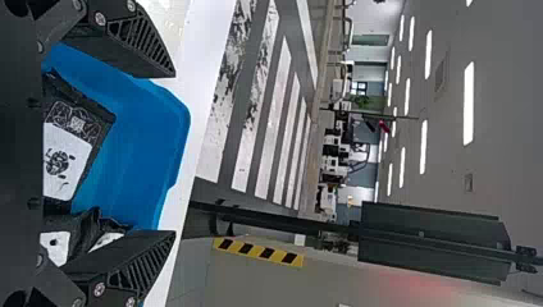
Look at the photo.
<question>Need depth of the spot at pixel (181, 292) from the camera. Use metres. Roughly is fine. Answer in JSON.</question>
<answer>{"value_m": 2.0}</answer>
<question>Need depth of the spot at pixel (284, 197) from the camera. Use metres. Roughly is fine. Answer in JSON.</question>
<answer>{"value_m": 5.0}</answer>
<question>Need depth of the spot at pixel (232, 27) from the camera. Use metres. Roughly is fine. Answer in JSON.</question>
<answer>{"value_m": 2.3}</answer>
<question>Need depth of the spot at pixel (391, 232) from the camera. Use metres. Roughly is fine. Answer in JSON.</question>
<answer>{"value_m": 1.4}</answer>
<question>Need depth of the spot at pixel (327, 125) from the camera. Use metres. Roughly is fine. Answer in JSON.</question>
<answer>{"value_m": 7.2}</answer>
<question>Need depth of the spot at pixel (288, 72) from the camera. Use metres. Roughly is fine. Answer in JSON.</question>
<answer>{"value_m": 4.3}</answer>
